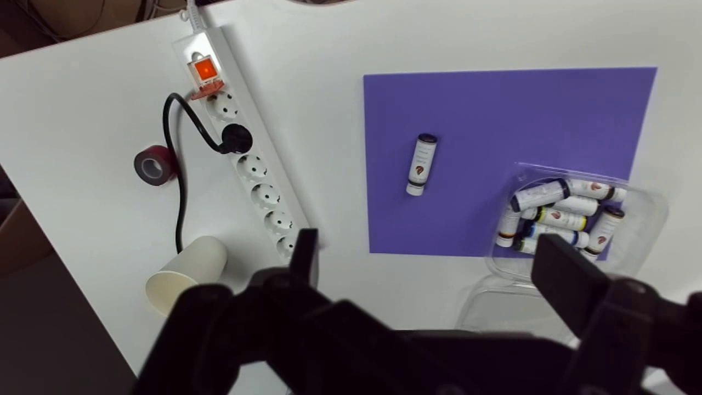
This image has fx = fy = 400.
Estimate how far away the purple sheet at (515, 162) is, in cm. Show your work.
Physical size ≈ 32.6 cm
Endpoints: (366, 166), (633, 159)
Size in the image = √((633 − 366)² + (166 − 159)²) = 267 px
Distance from the camera = focal length × physical size / size in the image = 400 × 32.6 / 267 = 48.8 cm
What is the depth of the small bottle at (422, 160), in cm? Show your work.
Physical size ≈ 8.3 cm
Endpoints: (413, 195), (429, 134)
Size in the image = √((429 − 413)² + (195 − 134)²) = 63 px
Distance from the camera = focal length × physical size / size in the image = 400 × 8.3 / 63 = 52.7 cm
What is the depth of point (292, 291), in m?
0.111
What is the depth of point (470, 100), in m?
0.482
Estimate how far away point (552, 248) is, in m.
0.145
